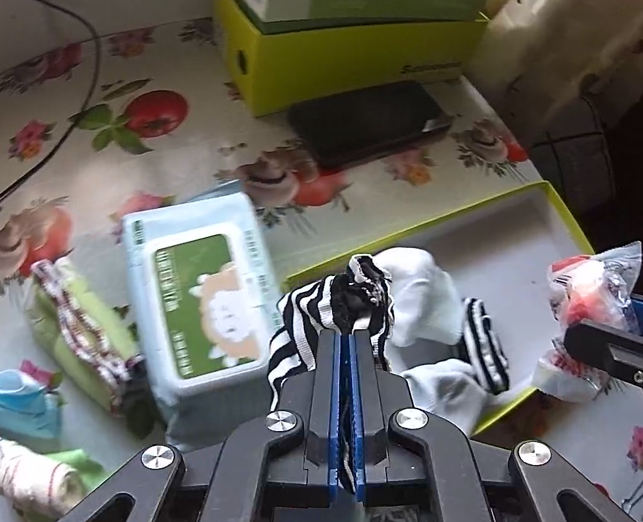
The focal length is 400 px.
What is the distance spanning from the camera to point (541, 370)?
0.519 feet

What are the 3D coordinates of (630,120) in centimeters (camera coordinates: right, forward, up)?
(72.7, 67.4, 32.3)

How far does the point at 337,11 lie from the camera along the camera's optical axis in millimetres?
280

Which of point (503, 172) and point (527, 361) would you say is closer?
point (527, 361)

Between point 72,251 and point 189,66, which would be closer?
point 72,251

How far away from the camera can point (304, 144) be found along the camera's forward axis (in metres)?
0.35

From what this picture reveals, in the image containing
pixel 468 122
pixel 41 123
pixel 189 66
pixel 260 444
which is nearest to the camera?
pixel 260 444

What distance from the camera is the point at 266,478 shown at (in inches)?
2.69

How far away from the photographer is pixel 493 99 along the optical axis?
1.505ft

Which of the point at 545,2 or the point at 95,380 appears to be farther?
the point at 545,2

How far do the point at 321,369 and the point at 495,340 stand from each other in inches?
8.13

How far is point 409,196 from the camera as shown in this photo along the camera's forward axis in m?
0.35

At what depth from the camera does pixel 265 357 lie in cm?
20.7

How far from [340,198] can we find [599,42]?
42.0 centimetres

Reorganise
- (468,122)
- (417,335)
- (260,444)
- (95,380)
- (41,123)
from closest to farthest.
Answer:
(260,444)
(95,380)
(417,335)
(41,123)
(468,122)

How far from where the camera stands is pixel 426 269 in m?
0.26

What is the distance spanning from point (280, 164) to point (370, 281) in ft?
0.71

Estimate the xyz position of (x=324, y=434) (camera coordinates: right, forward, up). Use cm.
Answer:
(0.0, 7.7, -3.7)

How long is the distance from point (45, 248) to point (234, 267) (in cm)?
18.8

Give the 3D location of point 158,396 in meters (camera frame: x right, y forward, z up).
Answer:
(-0.092, 0.200, -0.077)

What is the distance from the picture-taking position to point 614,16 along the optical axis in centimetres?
32.6

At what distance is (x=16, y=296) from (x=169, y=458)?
285 mm

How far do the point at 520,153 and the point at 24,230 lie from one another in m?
0.51
